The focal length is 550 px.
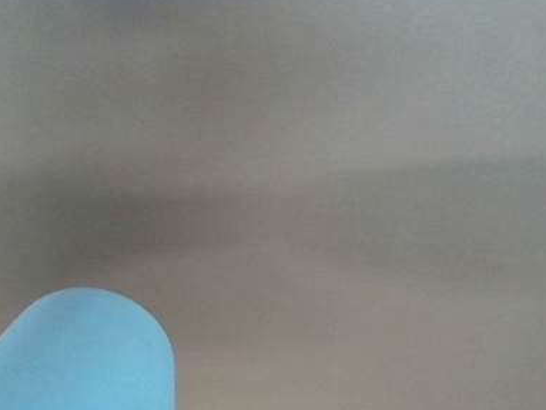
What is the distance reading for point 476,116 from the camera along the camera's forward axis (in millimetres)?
277

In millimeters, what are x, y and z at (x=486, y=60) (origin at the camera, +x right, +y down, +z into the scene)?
(94, -64, 266)

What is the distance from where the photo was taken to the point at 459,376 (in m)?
0.348

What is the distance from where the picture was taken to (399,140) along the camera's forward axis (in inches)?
11.14

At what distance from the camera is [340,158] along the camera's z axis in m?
0.288

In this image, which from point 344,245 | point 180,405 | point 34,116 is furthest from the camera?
point 180,405

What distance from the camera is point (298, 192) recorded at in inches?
11.67

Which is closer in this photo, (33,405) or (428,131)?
(33,405)

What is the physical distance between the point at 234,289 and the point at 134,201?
0.258ft

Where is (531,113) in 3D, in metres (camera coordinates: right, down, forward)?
(0.118, -0.042, 0.276)

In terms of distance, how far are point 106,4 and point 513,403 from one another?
0.332 metres

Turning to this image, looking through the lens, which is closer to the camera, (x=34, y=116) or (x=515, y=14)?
(x=515, y=14)

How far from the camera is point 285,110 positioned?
27.7 centimetres

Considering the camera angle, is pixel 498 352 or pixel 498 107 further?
pixel 498 352

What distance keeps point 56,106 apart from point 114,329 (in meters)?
0.166

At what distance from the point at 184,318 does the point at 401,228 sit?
0.455 ft

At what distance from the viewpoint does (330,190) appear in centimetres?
29.5

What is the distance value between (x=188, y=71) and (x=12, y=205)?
131 millimetres

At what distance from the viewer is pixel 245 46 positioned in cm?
26.4

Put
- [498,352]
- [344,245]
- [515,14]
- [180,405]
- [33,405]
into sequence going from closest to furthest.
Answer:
[33,405] → [515,14] → [344,245] → [498,352] → [180,405]

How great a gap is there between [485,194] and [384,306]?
8.4 cm

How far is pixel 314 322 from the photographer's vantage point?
1.094 feet

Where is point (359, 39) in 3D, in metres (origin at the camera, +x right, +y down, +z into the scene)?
(0.038, -0.074, 0.262)
